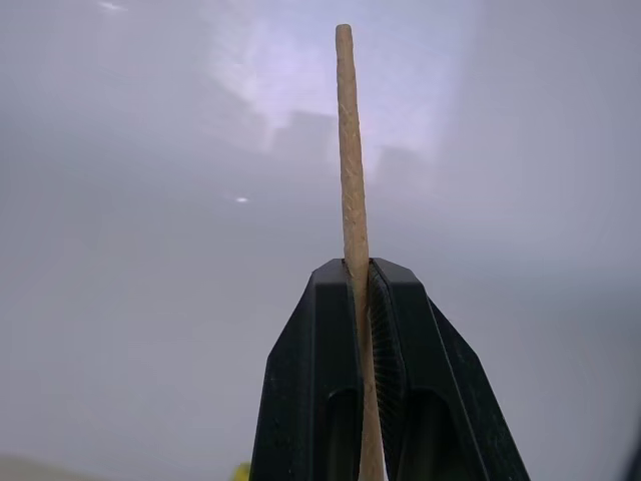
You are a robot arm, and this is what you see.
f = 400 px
How far is the point at (330, 275) to the point at (393, 306)?
(A) 0.032 metres (B) 0.064 metres (C) 0.129 metres (D) 0.016 metres
Answer: D
How far is the point at (400, 376) to the point at (342, 106)?
(A) 0.109 metres (B) 0.047 metres (C) 0.072 metres
Answer: C
How far is the point at (465, 388) to the point at (349, 301)?
(A) 0.038 metres (B) 0.024 metres
Answer: B
Is the point at (400, 376) more than 0.029 metres from where the picture was taken?
(A) No (B) Yes
Answer: B
How far from the camera would you say the point at (395, 418) is?
(A) 0.135 metres (B) 0.277 metres (C) 0.066 metres (D) 0.570 metres
Answer: C
Which lies at a shorter distance from the camera: the point at (342, 106) or the point at (465, 388)?
(A) the point at (342, 106) (B) the point at (465, 388)
Answer: B
Say the depth of the point at (393, 306).
(A) 0.073 metres (B) 0.125 metres
Answer: A
distance camera the point at (330, 275)
(A) 0.180 metres (B) 0.390 metres (C) 0.849 metres (D) 0.083 metres
Answer: D
